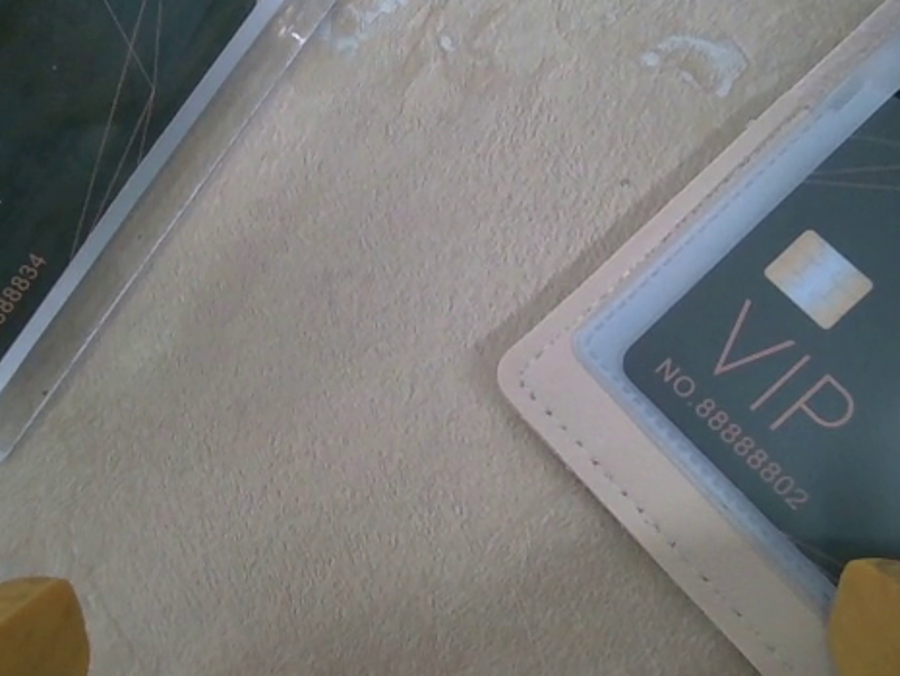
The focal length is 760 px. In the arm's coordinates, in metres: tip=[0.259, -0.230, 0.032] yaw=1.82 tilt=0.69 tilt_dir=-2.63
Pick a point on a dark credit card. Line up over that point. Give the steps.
Dark credit card: at (866, 365)
Going straight down, the gripper lands at: (473, 585)
Gap right in the picture ≈ 0.054 m
Gap up in the picture ≈ 0.030 m
Picture right, in the arm's axes = (cos(yaw), sin(yaw)) = (cos(1.82), sin(1.82)) = (-0.247, 0.969)
Picture up, in the arm's axes = (-sin(yaw), cos(yaw)) = (-0.969, -0.247)
Move = gap right × picture right + gap up × picture up = 0.054 × (-0.247, 0.969) + 0.030 × (-0.969, -0.247) = (-0.042, 0.045) m
Goal = tip + move = (0.259, -0.230) + (-0.042, 0.045) = (0.217, -0.185) m
Length of the move = √((-0.042)² + 0.045²) = 0.062 m
Lined up already (within 0.02 m)? 0.062 ≥ 0.02, so no
